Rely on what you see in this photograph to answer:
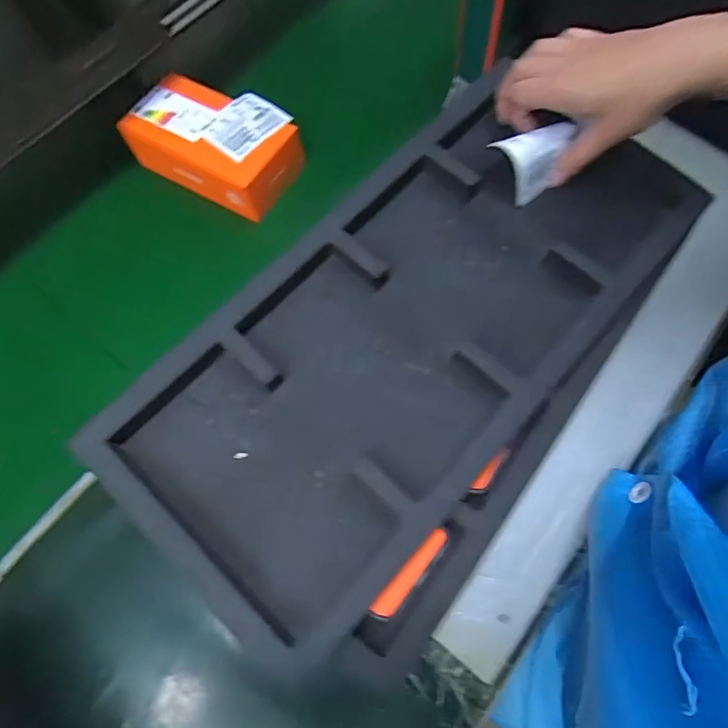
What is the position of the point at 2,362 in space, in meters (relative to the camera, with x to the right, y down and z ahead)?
(-0.476, -0.002, 0.609)

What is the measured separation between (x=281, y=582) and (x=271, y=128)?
18.04 inches

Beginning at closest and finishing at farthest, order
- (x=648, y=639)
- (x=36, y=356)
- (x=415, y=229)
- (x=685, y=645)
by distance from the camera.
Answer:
(x=685, y=645) → (x=648, y=639) → (x=415, y=229) → (x=36, y=356)

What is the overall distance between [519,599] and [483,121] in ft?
1.391

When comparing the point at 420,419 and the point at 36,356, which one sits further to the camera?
the point at 36,356

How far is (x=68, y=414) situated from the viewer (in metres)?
0.658

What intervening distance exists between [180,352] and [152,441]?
6.9 centimetres

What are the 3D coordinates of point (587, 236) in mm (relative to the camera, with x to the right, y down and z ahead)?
(185, -105, 381)

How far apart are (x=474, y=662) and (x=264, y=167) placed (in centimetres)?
51.4

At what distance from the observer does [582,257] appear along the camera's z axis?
1.217 feet

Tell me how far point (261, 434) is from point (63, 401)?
477 mm

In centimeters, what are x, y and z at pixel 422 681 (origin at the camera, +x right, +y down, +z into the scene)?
(4.8, 26.0, 36.4)

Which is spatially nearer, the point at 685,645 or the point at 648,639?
the point at 685,645

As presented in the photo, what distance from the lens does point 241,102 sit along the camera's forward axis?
540 millimetres

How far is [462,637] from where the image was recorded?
0.381 meters

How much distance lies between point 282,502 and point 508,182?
0.315m

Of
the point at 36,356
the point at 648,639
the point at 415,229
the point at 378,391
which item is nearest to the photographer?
the point at 648,639

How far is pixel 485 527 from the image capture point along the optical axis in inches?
12.65

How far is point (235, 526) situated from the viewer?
313mm

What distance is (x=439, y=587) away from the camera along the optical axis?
0.313 metres

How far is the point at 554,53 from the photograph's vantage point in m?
0.366

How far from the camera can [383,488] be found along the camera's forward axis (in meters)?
0.304

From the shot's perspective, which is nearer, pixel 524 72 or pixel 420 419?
pixel 420 419
